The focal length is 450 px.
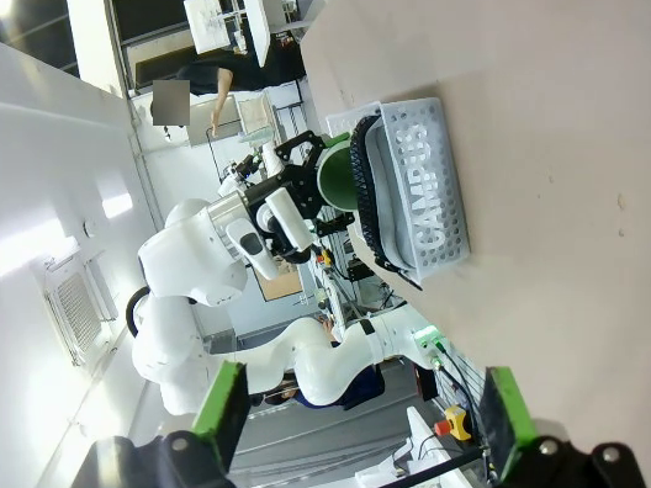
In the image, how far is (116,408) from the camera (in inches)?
111.26

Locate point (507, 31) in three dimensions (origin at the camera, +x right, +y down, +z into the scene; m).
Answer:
(0.144, -0.169, 0.307)

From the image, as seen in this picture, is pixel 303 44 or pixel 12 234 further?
pixel 12 234

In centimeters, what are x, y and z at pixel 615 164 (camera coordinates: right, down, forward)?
(18.8, -5.1, 24.4)

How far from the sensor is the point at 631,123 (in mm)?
219

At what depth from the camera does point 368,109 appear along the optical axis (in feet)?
1.656

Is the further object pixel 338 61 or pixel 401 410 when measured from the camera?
pixel 401 410

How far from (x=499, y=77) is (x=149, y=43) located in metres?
6.002

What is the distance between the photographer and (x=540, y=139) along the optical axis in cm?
31.8

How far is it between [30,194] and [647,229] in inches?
123.42

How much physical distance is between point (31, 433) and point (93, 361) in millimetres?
980

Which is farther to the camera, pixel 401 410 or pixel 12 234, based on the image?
pixel 401 410

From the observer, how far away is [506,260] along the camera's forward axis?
1.424ft

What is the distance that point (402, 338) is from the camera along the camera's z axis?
104.7 cm

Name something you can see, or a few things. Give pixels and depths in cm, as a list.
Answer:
- basket (428,196): 48.4 cm

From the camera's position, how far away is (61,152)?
307.2 centimetres

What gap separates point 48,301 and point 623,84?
294.1 centimetres

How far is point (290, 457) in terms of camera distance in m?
3.010
